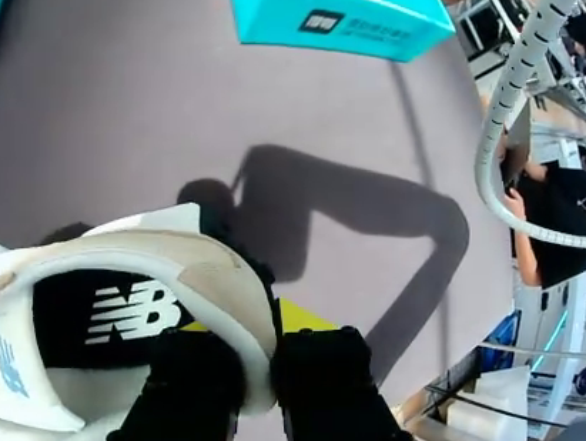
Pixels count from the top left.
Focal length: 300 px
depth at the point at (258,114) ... 38.5 cm
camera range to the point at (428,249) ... 50.7 cm
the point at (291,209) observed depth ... 39.7 cm
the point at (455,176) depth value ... 56.0 cm
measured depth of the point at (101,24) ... 29.2 cm
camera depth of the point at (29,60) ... 24.5 cm
